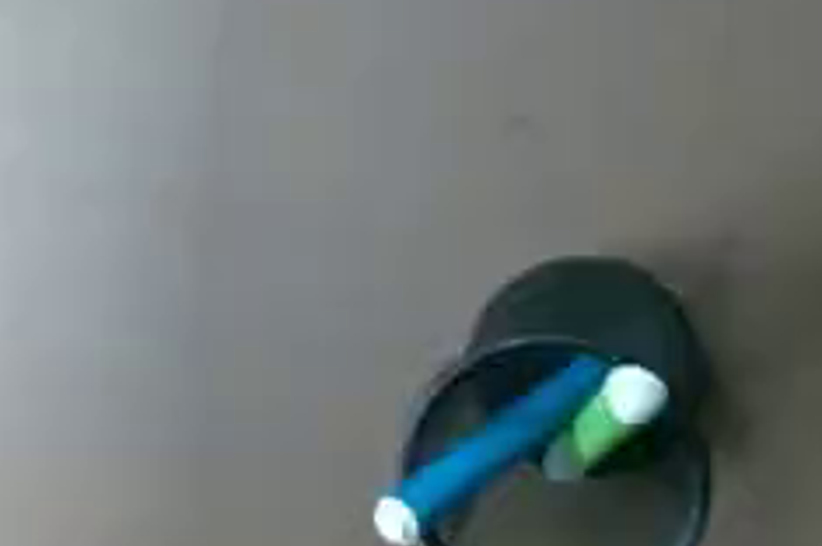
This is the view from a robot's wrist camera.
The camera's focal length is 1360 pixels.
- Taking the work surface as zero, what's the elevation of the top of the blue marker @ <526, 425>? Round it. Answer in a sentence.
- It reaches 5 in.
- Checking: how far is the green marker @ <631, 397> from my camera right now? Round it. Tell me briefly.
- 14 in or so.
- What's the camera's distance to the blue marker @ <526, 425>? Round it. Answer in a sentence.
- That's 15 in.
